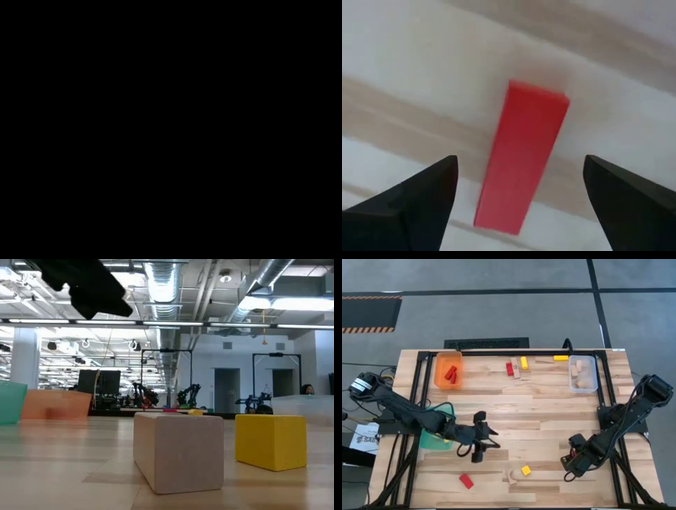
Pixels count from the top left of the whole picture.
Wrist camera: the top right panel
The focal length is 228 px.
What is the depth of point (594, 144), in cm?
13.2
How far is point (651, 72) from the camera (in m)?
0.11
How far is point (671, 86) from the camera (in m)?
0.12
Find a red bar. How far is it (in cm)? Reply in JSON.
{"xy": [520, 164], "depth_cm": 12.3}
